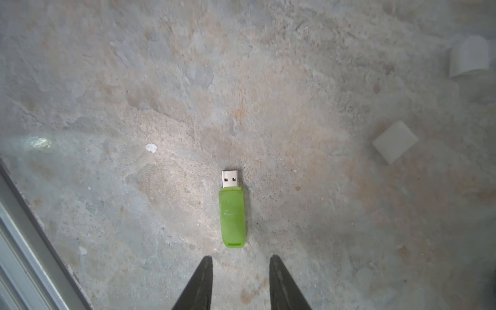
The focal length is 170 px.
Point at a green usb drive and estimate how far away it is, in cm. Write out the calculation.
Location: (231, 196)
Endpoints: (219, 209), (244, 208)
Apparent size = √((244 − 219)² + (209 − 208)²) = 25 px
Real size ≈ 1.8 cm
Depth = focal length × real size / apparent size = 170 × 1.8 / 25 = 12.2 cm
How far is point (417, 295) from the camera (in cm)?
12.9
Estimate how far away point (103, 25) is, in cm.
13.6
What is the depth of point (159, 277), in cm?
15.1
